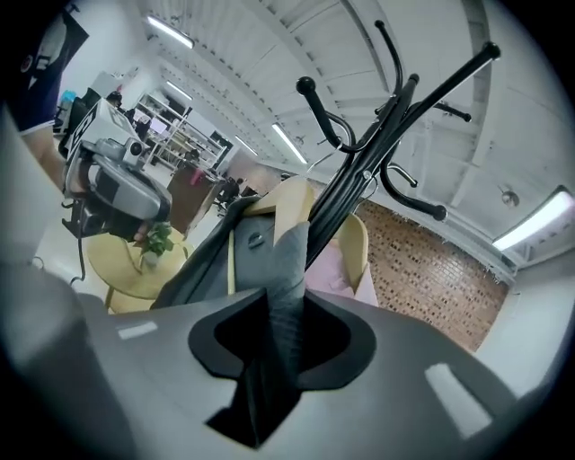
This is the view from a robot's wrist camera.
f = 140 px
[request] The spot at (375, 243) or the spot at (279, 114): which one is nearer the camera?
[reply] The spot at (375, 243)
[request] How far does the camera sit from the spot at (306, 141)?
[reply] 2.90 metres
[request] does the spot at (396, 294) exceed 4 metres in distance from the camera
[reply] No
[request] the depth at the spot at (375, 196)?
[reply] 2.36 metres
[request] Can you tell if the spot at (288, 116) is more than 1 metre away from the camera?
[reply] Yes
